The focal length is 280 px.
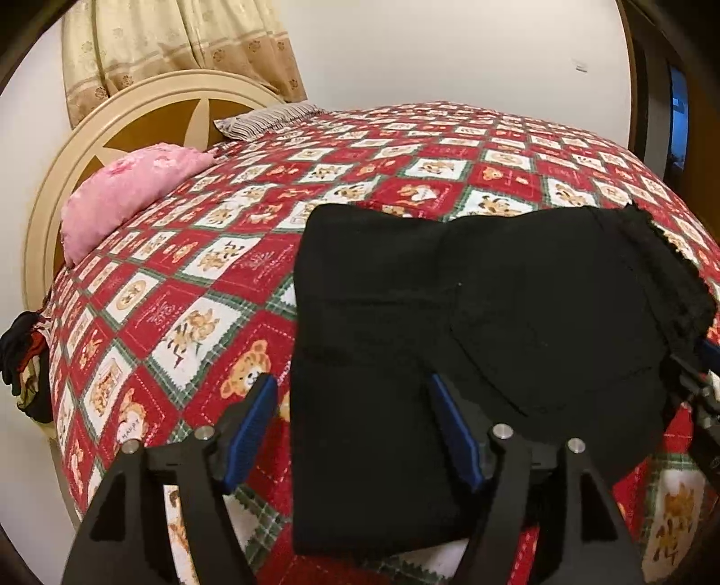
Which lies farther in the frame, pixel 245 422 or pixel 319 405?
pixel 319 405

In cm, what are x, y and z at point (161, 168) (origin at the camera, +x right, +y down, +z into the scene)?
(-53.7, -39.2, 56.8)

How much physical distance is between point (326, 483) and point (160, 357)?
160 mm

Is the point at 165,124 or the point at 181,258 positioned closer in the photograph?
the point at 181,258

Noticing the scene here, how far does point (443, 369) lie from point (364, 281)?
0.067 meters

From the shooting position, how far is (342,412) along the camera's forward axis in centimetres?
11.0

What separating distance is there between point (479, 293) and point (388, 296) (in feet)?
0.168

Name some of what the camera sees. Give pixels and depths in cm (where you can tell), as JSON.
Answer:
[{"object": "striped pillow", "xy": [266, 119], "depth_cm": 99.4}, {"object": "red patchwork bear quilt", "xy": [225, 252], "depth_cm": 25.9}, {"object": "cream round headboard", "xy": [54, 189]}, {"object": "pink pillow", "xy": [131, 189], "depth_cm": 52.0}]

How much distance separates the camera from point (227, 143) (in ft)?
3.198

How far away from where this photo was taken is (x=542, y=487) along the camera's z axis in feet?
0.177

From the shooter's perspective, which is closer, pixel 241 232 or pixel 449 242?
pixel 449 242

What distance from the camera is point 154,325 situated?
0.200 meters

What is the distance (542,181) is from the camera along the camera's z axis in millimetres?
261

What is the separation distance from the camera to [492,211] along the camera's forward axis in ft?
0.732

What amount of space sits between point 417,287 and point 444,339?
3.5cm

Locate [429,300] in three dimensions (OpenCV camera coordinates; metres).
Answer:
(0.041, -0.003, 0.142)

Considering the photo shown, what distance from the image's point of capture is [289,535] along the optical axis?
0.277ft

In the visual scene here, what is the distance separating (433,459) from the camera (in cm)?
8.8
